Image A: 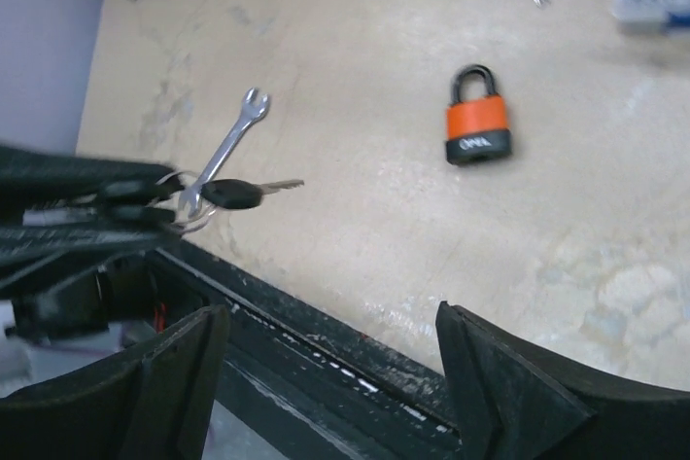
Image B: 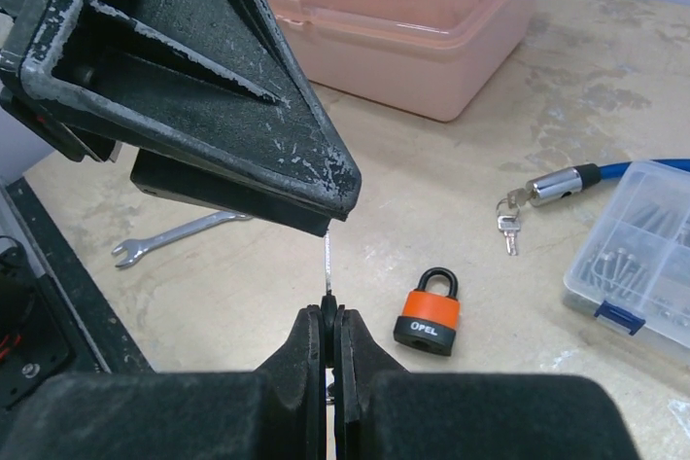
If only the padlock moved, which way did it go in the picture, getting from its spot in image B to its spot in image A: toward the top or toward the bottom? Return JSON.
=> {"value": "toward the top"}
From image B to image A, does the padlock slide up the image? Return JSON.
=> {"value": "yes"}
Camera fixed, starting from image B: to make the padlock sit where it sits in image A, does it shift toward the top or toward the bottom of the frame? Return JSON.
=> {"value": "toward the top"}
